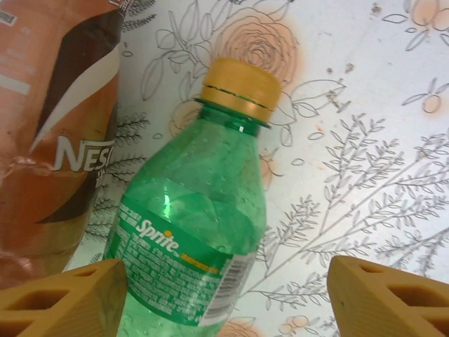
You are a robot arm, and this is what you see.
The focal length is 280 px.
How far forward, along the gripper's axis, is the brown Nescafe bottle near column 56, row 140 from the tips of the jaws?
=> The along-axis distance from the fingertips to the brown Nescafe bottle near column 56, row 140 works out to 1.9 centimetres.
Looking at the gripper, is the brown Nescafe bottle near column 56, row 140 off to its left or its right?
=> To grasp the brown Nescafe bottle near column 56, row 140, the jaws have to slide left.
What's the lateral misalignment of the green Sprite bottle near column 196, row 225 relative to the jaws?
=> Centering the tool tip on the green Sprite bottle near column 196, row 225 calls for a sideways translation of 1.0 centimetres to the left.
